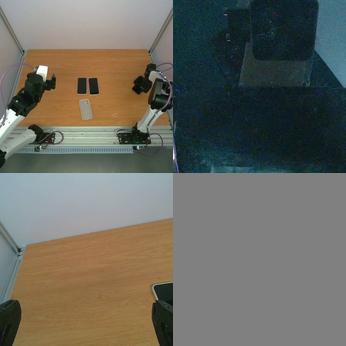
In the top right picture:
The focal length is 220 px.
depth of pixel column 262, row 99: 79 mm
the purple-edged phone at column 267, row 100 / pixel column 262, row 99 distance: 2 mm
lens-to-pixel column 250, row 159 distance: 84 mm
depth reading for the purple-edged phone at column 267, row 100: 79 mm
distance camera to pixel column 218, row 53: 76 mm
pixel column 192, row 169 distance to camera: 86 mm
